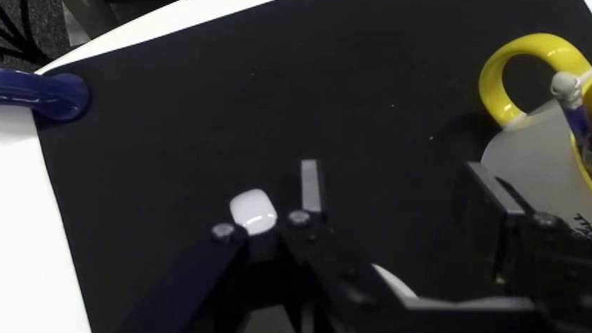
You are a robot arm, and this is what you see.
The distance from the camera to the surface at (101, 179) is 29 cm.
Of the surface at (249, 140) and the surface at (578, 300), the shallower in depth is the surface at (578, 300).
By my estimate, the surface at (325, 98) is 31 cm from the camera.
